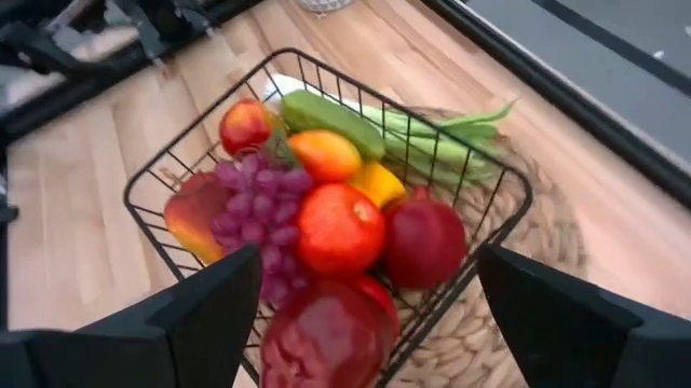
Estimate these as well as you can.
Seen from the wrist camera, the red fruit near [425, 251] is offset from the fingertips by 5.5 cm to the right.
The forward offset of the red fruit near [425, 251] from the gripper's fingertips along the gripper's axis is 14.7 cm.
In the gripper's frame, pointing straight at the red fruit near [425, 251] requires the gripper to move down.
